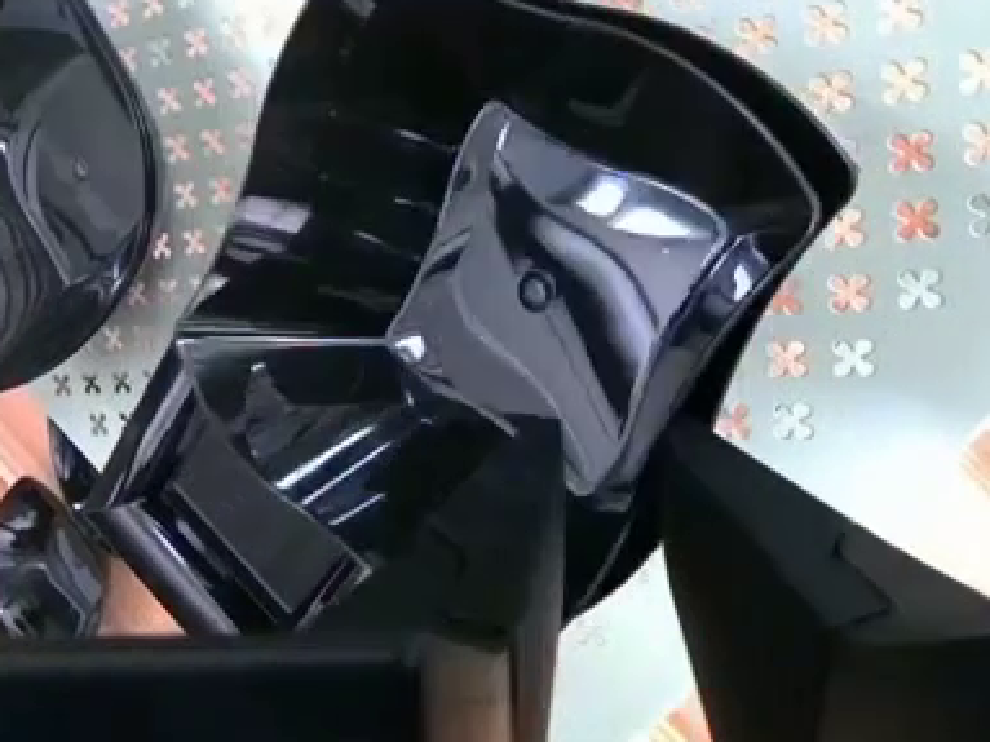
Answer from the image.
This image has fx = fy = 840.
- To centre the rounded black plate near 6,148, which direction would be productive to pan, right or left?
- left
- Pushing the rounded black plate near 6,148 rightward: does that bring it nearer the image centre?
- yes
